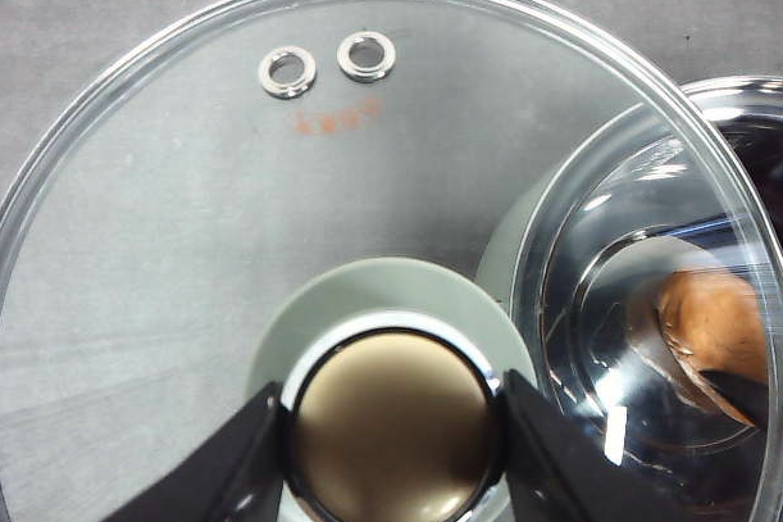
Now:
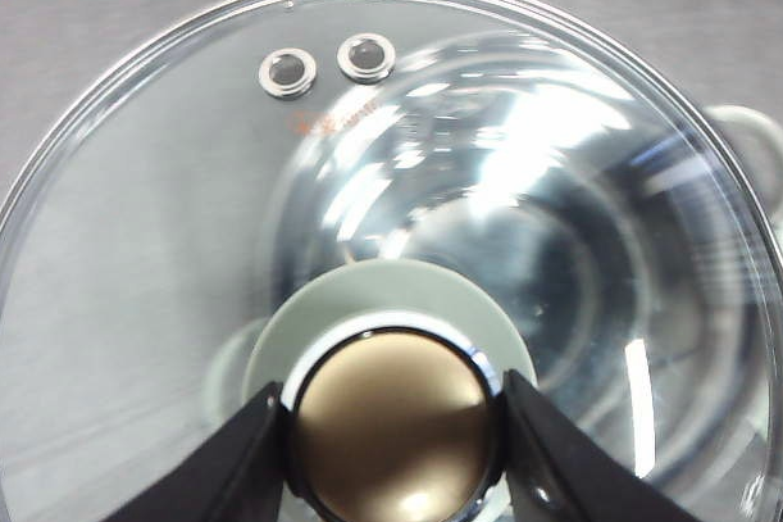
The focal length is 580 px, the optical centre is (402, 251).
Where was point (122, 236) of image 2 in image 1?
[326, 184]
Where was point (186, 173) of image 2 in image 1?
[398, 140]
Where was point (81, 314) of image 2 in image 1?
[273, 248]
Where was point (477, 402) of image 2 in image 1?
moved
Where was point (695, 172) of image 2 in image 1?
out of view
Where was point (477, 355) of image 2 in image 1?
moved
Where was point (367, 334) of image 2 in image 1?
moved
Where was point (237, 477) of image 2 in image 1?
on the gripper
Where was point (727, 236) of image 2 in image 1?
out of view
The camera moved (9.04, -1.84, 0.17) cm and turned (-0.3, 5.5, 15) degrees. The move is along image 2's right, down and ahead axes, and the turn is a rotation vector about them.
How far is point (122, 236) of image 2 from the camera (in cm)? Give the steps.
In image 1: (326, 184)
Lens distortion: small
Corrected for the turn = (326, 184) rotated by (0.3, -5.5, -15) degrees = (253, 209)
Parallax in x = 253 - 122 = 131 px
Pixels from centre = 253 - 402 = -149 px
Depth = (focal length * move right - pixels from centre * move ahead) / parallax = (580 * 9.04 - (-149) * 0.17) / 131 = (5243.2 - (-25.33)) / 131 = 5268.53 / 131 = 40.2 cm
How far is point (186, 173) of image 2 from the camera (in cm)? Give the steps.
In image 1: (398, 140)
Lens distortion: small
Corrected for the turn = (398, 140) rotated by (0.3, -5.5, -15) degrees = (313, 148)
Parallax in x = 313 - 186 = 127 px
Pixels from centre = 313 - 402 = -89 px
Depth = (focal length * move right - pixels from centre * move ahead) / parallax = (580 * 9.04 - (-89) * 0.17) / 127 = (5243.2 - (-15.13)) / 127 = 5258.33 / 127 = 41.4 cm
